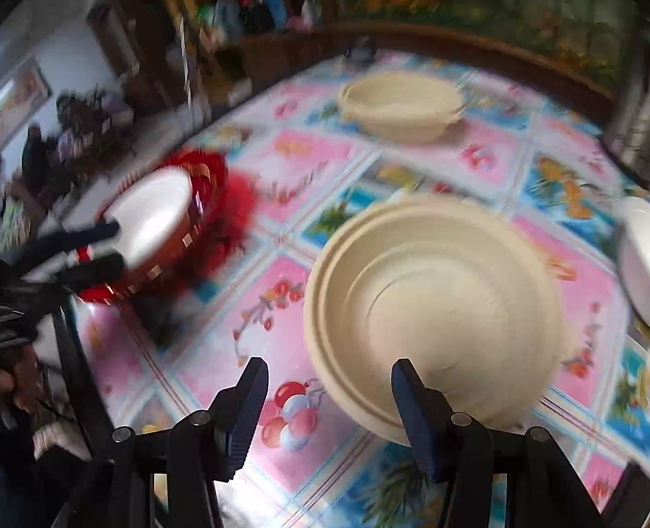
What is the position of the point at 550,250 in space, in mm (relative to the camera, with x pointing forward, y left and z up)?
(187, -197, 18)

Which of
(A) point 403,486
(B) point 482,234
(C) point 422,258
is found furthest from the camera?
(C) point 422,258

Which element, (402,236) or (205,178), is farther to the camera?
(205,178)

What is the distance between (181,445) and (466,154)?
333 mm

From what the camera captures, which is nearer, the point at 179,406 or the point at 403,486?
the point at 403,486

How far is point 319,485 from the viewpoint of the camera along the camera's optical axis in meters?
0.129

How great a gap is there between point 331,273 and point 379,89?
30.2 cm

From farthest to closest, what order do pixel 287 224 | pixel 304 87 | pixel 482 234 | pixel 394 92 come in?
pixel 304 87 > pixel 394 92 > pixel 287 224 > pixel 482 234

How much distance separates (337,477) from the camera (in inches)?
5.16

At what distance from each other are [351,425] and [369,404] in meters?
0.040

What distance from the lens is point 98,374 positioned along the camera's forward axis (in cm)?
19.3

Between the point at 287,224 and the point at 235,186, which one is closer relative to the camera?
the point at 287,224

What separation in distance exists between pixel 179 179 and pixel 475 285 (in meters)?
0.272

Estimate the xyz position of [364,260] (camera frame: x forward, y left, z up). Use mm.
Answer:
(177, -25, 2)

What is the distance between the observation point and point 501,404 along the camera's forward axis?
11.2cm

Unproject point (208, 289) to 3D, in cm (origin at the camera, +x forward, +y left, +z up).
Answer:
(22.4, 9.9, -2.0)

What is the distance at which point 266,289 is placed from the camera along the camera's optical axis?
21.4 cm

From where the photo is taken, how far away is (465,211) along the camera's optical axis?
16.3cm

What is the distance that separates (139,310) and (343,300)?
0.655 feet

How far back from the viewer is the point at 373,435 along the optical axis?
0.470 ft

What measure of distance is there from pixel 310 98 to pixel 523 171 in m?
0.336

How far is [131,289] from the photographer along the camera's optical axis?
182 mm

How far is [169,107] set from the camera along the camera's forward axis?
2.859 meters
